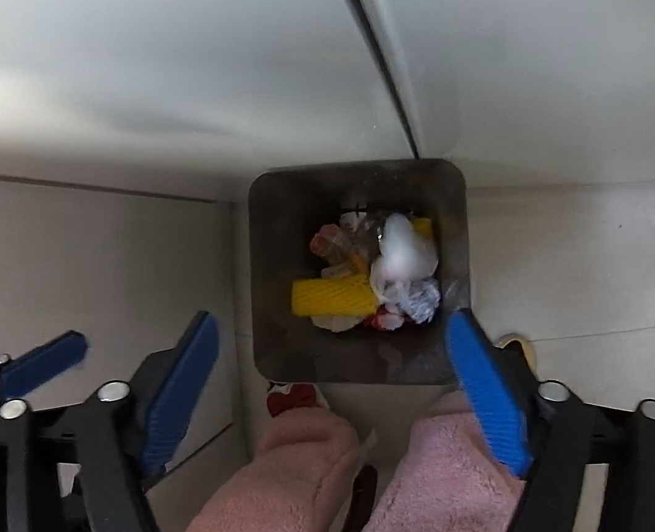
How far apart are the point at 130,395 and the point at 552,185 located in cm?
67.3

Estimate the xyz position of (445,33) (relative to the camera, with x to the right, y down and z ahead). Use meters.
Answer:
(0.039, -0.075, 0.103)

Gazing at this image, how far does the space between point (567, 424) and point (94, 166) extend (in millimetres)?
364

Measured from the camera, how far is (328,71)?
0.450 ft

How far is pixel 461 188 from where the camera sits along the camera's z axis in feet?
1.010

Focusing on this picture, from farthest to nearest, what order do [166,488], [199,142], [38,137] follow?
1. [166,488]
2. [199,142]
3. [38,137]

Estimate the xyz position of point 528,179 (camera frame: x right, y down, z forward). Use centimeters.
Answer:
(28.1, -11.4, 46.7)

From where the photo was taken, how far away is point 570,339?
57.9 cm

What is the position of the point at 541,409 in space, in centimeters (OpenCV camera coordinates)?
(4.8, 3.4, 7.3)

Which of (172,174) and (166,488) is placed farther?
(166,488)

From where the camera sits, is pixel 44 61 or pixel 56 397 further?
pixel 56 397

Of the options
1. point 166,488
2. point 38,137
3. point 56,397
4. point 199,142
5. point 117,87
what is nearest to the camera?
point 117,87

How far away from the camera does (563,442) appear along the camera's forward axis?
61 millimetres

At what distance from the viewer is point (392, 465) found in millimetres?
688

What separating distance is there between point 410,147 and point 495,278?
418 mm

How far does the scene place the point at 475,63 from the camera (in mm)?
124

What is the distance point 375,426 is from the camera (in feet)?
2.269

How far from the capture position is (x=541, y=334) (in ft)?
1.954

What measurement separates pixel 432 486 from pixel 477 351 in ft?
1.146

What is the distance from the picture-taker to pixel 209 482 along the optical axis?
2.000 feet

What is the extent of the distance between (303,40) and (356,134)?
133mm

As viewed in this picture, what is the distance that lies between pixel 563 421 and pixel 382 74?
0.456 feet

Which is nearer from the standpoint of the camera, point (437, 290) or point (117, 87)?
point (117, 87)
